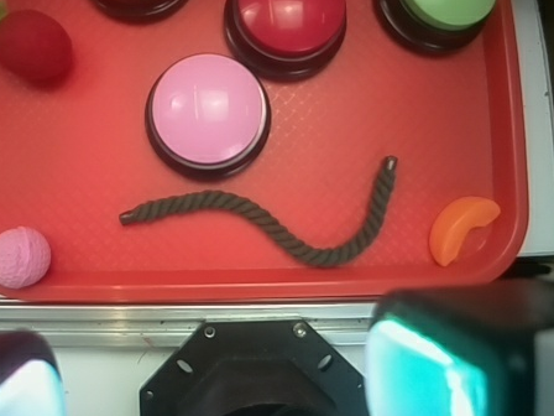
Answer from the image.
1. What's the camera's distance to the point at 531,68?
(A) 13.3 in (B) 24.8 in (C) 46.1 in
(A) 13.3 in
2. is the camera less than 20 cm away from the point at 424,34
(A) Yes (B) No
(B) No
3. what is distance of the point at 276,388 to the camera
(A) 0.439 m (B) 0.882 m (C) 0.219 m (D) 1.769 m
(C) 0.219 m
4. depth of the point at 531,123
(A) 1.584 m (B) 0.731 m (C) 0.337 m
(C) 0.337 m
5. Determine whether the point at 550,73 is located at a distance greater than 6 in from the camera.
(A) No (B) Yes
(B) Yes
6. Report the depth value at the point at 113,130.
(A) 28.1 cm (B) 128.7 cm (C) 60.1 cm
(A) 28.1 cm
